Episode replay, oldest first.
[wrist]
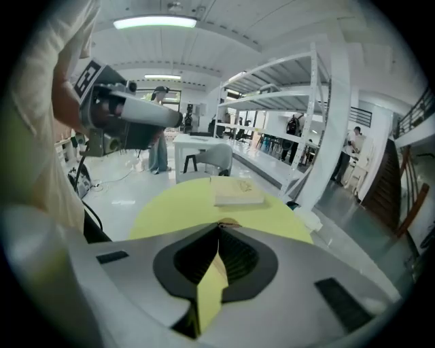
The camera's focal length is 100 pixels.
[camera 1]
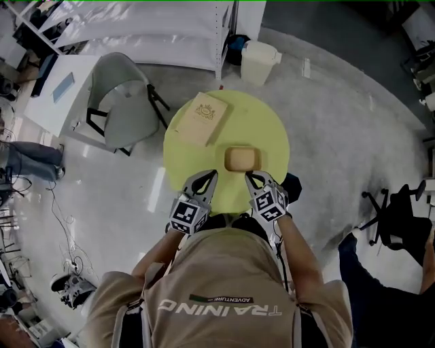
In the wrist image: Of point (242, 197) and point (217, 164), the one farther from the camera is point (217, 164).
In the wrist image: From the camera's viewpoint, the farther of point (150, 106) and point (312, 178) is point (312, 178).
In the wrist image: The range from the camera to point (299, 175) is 1116 mm.
